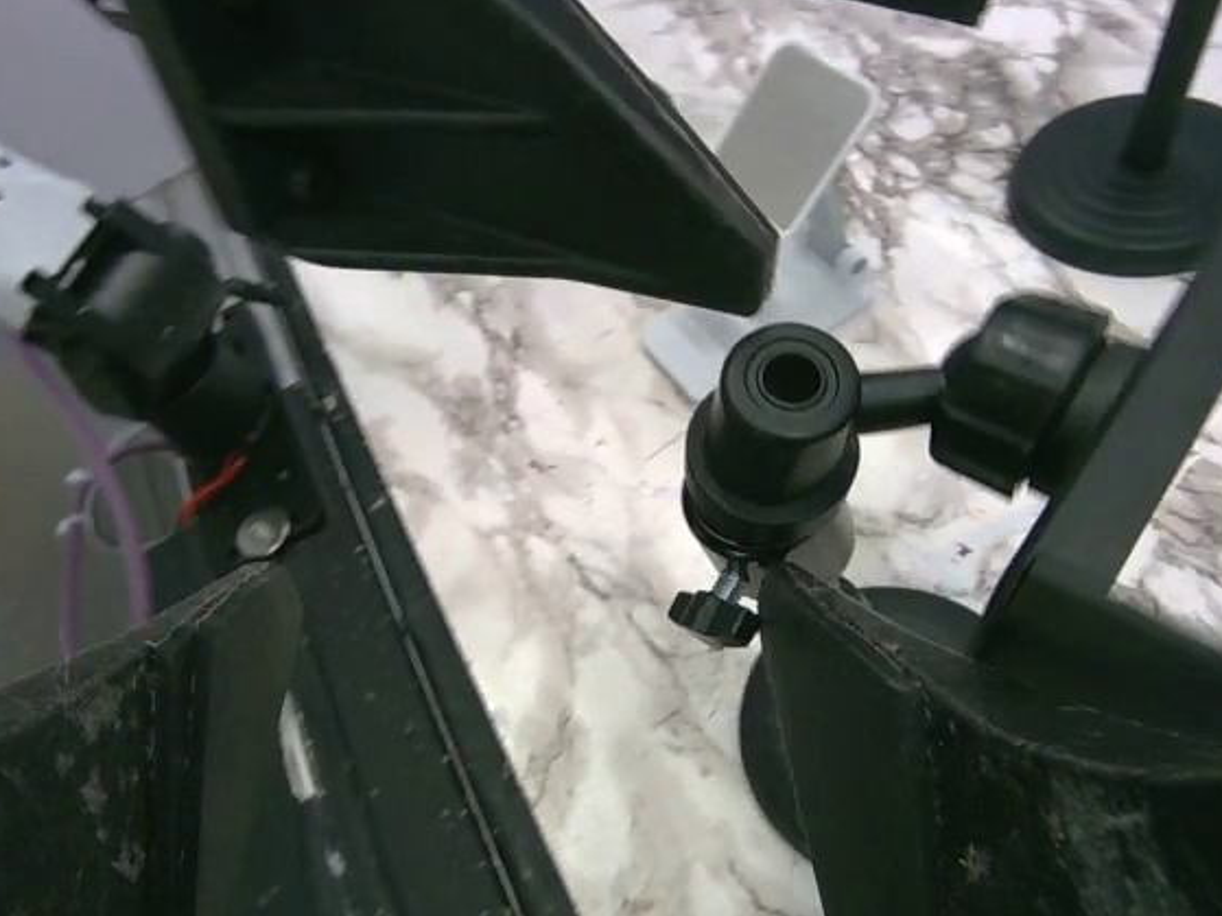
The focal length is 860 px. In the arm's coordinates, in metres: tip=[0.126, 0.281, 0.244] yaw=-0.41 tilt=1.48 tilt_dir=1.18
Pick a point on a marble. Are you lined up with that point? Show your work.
Marble: at (521, 420)
Spot straight below the gripper: (702, 843)
Error right in the image ~ -0.073 m
Error up in the image ~ 0.215 m
Image right, in the arm's axes = (cos(yaw), sin(yaw)) = (cos(-0.41), sin(-0.41)) = (0.917, -0.399)
Image up, in the arm's axes = (-sin(yaw), cos(yaw)) = (0.399, 0.917)
Move = error right * image right + error up * image up = -0.073 * (0.917, -0.399) + 0.215 * (0.399, 0.917) = (0.019, 0.226) m
Goal = tip + move = (0.126, 0.281) + (0.019, 0.226) = (0.145, 0.507) m
Distance to move = sqrt(0.019**2 + 0.226**2) = 0.227 m
Lined up (within 0.02 m)? 0.227 >= 0.02, so no
